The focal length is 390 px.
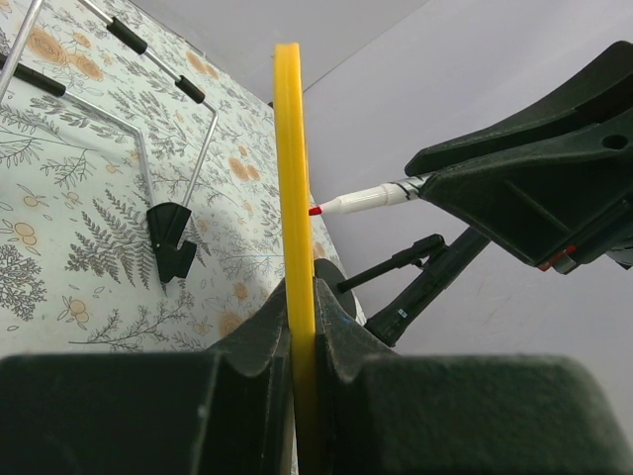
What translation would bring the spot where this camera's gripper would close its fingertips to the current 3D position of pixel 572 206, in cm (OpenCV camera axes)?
(12.5, -3.4, 3.0)

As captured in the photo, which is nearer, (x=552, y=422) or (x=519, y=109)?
(x=552, y=422)

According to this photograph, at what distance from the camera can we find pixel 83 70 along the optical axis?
37.2cm

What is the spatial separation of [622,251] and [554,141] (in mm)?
121

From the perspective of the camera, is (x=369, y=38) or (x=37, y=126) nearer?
(x=37, y=126)

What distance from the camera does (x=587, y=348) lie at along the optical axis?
22.76 inches

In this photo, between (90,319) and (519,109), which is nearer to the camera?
(90,319)

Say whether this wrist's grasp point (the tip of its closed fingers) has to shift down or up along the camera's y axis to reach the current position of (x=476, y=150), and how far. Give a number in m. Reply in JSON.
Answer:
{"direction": "up", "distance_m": 0.059}

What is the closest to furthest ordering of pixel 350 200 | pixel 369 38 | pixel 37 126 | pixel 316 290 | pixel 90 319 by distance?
pixel 316 290 → pixel 350 200 → pixel 90 319 → pixel 37 126 → pixel 369 38

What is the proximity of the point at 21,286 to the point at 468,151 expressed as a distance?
0.260m

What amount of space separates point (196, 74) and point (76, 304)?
44.6 cm

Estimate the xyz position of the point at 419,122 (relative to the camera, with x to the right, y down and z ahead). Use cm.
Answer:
(21.3, -22.7, 74.0)

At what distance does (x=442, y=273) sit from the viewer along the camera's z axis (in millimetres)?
499

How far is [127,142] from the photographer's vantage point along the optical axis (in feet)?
1.232

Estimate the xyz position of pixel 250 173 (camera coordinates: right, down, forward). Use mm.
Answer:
(-87, -101, 582)

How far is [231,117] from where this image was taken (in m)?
0.625

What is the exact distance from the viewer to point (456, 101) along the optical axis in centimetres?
71.1

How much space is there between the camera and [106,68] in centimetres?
40.5

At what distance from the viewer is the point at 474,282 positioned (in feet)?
2.185

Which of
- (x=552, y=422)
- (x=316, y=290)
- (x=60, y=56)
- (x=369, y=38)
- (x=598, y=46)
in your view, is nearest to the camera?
(x=552, y=422)

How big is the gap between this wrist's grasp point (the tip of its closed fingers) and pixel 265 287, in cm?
32.1

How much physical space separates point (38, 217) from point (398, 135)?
64.3cm

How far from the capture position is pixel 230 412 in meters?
0.045

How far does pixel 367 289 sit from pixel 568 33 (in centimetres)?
55.3

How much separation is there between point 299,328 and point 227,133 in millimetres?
537

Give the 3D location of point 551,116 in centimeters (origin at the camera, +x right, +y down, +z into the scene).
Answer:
(11.2, -5.7, 17.7)

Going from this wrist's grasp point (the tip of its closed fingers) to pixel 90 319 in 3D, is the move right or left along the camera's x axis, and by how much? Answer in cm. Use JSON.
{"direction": "left", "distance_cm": 14.5}
